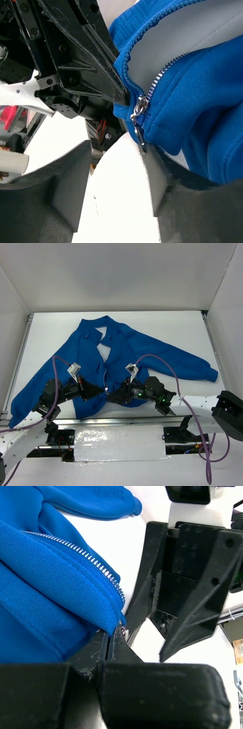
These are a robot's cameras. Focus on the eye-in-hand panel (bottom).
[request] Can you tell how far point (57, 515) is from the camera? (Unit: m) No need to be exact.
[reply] Point (57, 515) sits about 0.35 m away.
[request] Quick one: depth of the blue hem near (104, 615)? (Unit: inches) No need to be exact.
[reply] About 5 in from the camera.
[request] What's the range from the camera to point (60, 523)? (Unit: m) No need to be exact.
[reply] Its depth is about 0.35 m.
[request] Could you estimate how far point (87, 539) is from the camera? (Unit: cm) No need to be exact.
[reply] That's 43 cm.
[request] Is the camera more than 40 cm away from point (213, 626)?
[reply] no
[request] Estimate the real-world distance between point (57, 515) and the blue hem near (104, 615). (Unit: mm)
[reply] Roughly 294 mm in a straight line.
